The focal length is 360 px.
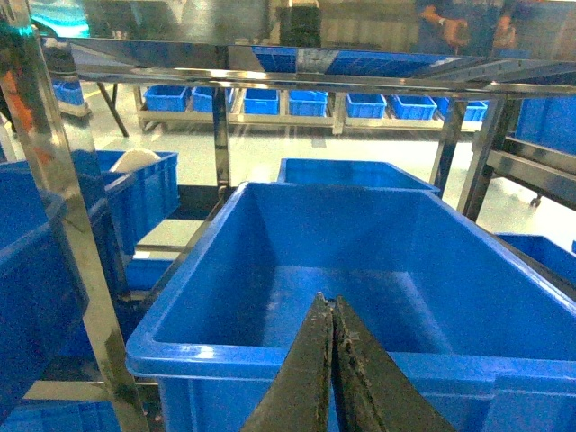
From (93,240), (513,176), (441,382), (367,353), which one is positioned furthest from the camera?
(513,176)

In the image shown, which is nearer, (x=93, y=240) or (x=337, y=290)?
(x=93, y=240)

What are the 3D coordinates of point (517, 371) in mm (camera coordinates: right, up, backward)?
(142, -94, -228)

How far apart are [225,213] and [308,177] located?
2.096 ft

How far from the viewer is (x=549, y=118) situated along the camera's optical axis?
36.35 inches

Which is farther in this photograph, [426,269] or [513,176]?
[513,176]

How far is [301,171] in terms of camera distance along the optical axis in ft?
3.61

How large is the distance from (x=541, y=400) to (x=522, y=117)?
100.7 cm

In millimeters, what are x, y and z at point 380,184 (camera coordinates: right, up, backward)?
(264, 120, -1113)

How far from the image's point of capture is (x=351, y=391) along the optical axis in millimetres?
72

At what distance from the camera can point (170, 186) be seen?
1.03 metres

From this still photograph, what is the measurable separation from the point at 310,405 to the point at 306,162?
1.06m

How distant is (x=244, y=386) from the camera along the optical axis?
24.1cm

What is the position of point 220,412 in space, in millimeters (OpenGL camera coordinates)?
(-52, -132, -251)

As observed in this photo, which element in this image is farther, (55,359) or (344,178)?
(344,178)

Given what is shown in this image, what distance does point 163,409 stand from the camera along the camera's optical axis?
256mm

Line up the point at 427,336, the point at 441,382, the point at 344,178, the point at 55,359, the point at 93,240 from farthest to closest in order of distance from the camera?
the point at 344,178 → the point at 427,336 → the point at 55,359 → the point at 93,240 → the point at 441,382

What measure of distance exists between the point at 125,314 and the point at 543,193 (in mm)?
908

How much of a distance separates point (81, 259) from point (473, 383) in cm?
34.2

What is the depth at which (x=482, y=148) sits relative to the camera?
1.00m

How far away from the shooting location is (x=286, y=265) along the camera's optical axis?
28.24 inches

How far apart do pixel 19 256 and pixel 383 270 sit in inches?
22.89

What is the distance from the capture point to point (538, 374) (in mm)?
226
